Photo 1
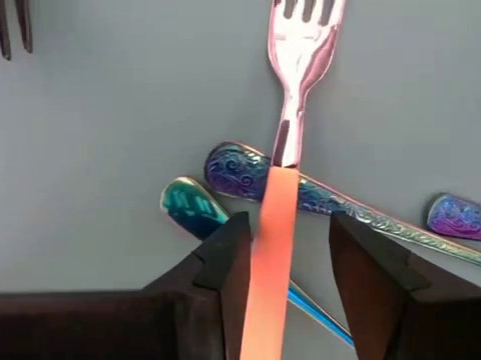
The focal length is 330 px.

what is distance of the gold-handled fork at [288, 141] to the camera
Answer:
roughly 11.8cm
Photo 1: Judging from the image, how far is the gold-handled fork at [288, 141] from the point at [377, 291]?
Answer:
roughly 6.2cm
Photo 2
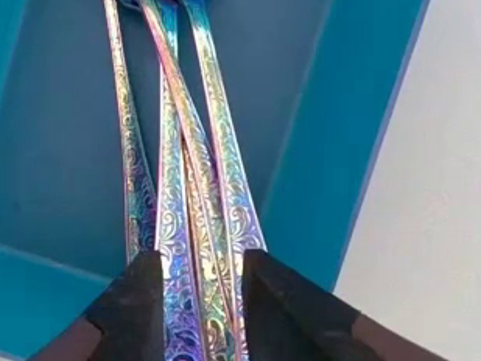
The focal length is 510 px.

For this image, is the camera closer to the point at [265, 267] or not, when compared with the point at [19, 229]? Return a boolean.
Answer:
true
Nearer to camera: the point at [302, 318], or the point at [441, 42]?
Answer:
the point at [302, 318]
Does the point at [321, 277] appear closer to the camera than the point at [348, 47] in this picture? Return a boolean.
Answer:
true
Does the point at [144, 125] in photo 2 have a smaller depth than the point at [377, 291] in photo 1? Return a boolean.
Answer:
false
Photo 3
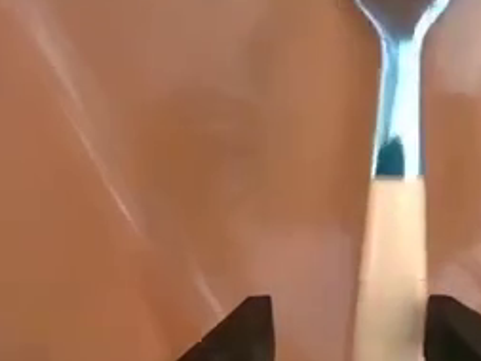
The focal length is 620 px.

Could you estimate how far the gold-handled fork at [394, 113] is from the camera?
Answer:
roughly 12.3cm
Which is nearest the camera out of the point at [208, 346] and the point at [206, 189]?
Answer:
the point at [208, 346]
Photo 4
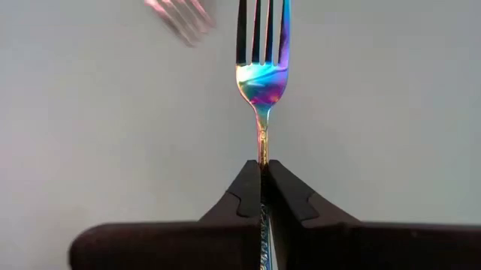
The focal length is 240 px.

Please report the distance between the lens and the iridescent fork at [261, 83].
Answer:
roughly 10.7cm
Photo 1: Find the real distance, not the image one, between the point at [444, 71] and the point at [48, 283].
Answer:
roughly 17.4cm
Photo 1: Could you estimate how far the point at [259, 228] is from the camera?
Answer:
roughly 11.7cm
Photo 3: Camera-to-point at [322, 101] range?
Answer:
roughly 13.0cm
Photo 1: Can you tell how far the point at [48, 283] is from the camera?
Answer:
roughly 13.1cm
